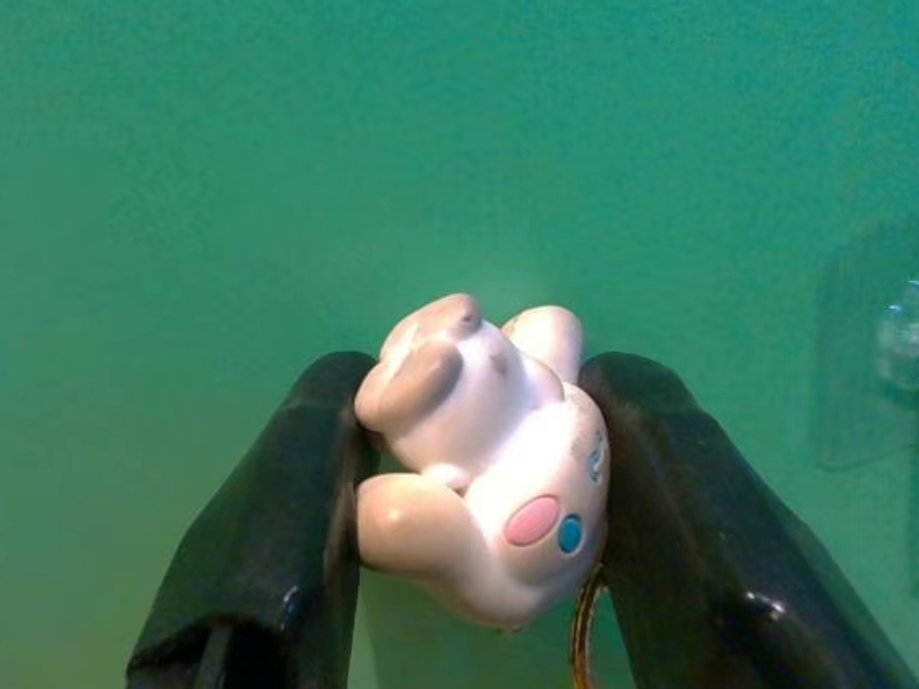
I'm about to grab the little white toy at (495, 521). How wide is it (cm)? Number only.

2.5

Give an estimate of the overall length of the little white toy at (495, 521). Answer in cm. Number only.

3.7

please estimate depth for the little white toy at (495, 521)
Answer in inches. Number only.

3.0

